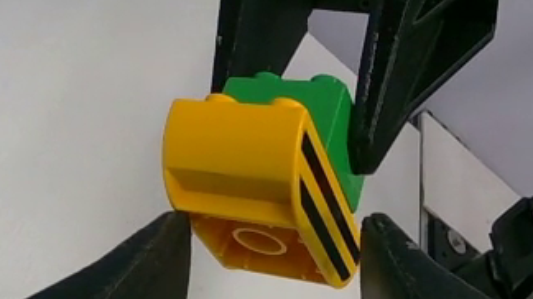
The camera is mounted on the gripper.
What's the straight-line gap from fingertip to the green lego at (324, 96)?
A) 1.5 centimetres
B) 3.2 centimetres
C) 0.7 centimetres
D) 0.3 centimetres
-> B
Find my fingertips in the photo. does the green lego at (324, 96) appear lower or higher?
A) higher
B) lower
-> A
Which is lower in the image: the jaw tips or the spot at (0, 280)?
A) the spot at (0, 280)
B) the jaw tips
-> A
